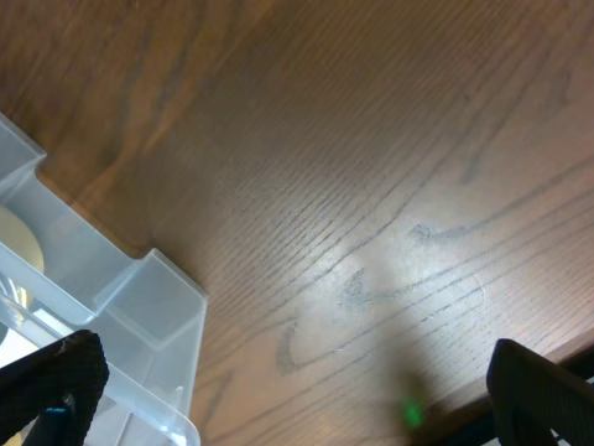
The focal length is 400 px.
Relative to the camera, the container at <84, 273> sits at a depth of 32.8 centimetres.
From the camera's viewpoint, the closer of the surface at <255, 300> and the surface at <536, 174> is the surface at <536, 174>.
The surface at <520, 107> appears at a camera distance of 26.6 centimetres.
